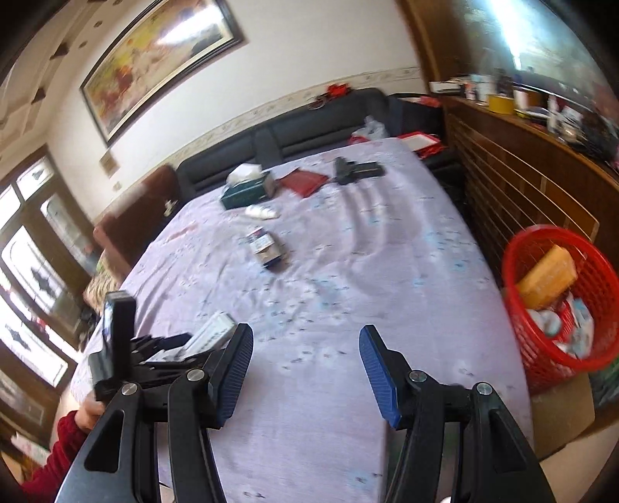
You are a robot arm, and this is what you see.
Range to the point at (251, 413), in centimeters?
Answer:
22.2 cm.
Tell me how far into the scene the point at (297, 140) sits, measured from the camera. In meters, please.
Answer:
1.433 m.
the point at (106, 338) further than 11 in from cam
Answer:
Nope.
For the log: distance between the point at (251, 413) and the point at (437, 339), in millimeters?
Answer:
213 mm.
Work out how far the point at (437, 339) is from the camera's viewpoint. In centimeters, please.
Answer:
20.8 cm.
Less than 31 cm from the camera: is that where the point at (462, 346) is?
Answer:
Yep.
